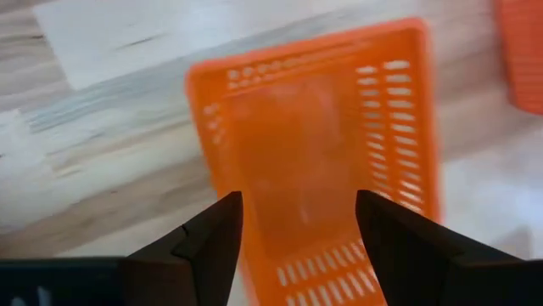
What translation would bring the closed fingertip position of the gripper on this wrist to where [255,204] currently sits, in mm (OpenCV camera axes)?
(-23, 15, 83)

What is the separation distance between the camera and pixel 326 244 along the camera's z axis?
20.7 centimetres

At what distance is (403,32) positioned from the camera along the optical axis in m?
0.13

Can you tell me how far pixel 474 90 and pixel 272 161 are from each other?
0.541 ft

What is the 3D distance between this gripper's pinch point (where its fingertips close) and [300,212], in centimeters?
9.3

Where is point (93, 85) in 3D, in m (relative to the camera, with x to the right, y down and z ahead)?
(-0.106, -0.042, 0.160)

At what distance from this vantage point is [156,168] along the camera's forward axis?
6.96 inches

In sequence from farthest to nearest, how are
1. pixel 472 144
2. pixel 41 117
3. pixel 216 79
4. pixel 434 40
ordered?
pixel 472 144
pixel 434 40
pixel 41 117
pixel 216 79

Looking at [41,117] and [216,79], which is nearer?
[216,79]

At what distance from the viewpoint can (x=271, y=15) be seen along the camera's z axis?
0.560 ft

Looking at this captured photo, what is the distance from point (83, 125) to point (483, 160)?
0.974ft

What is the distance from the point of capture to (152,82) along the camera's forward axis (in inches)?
6.53

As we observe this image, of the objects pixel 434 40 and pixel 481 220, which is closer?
pixel 434 40

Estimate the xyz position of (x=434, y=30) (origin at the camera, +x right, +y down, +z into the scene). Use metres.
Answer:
(0.114, -0.089, 0.192)

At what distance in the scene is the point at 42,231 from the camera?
0.565 ft

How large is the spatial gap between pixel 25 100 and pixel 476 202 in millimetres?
336

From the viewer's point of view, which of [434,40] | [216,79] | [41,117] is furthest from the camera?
[434,40]

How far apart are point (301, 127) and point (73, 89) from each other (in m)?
0.14

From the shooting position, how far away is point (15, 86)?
15.3 centimetres

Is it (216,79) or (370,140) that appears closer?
(216,79)

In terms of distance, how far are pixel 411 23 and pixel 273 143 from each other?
10.2cm

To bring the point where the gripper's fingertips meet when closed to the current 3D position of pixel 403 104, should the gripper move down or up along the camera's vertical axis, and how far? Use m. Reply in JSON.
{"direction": "up", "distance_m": 0.048}

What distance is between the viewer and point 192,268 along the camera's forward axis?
5.8 cm

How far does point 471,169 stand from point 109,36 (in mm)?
280

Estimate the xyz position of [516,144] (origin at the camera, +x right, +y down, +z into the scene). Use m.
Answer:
(0.204, -0.010, 0.229)

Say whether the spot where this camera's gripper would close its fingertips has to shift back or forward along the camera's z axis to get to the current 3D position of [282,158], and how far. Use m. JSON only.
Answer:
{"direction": "forward", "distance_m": 0.079}

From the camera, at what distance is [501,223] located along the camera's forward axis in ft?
0.81
